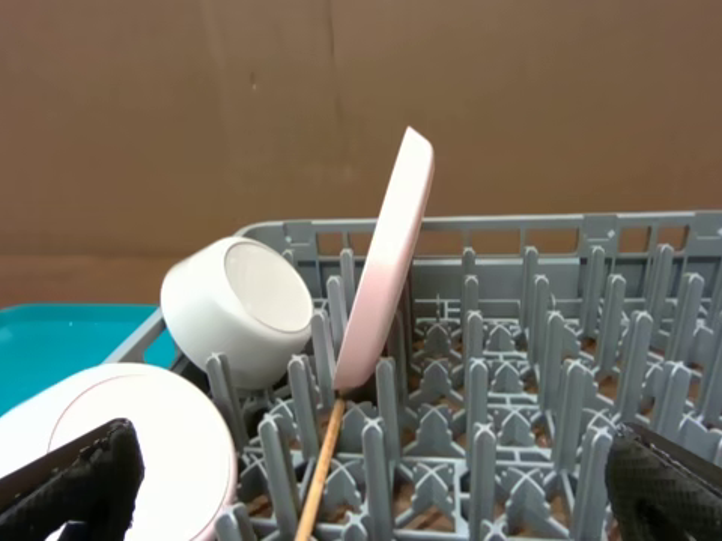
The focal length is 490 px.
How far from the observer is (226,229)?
0.682 meters

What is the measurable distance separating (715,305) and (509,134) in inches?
10.50

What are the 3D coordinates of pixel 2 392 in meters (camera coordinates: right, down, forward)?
(-0.324, 0.111, 0.445)

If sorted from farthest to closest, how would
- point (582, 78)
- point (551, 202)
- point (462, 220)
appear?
1. point (551, 202)
2. point (582, 78)
3. point (462, 220)

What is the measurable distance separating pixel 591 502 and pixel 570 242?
29.7cm

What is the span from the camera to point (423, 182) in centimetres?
27.2

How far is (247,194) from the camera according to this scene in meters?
0.652

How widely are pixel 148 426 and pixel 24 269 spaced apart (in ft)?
2.097

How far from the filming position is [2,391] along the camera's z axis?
44.7 cm

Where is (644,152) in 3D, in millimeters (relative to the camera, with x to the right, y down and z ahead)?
(309, -129, 521)

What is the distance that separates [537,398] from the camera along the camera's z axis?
1.132ft

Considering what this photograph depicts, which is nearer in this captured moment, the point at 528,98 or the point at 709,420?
the point at 709,420

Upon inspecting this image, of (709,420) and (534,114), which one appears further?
(534,114)

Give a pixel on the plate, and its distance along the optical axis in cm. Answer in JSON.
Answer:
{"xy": [382, 271], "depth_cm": 26.0}

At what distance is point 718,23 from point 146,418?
0.590 metres

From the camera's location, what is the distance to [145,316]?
0.541m

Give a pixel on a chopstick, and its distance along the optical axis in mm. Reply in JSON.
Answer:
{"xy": [321, 466], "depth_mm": 295}

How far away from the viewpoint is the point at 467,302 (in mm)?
467

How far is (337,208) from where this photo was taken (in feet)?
2.069
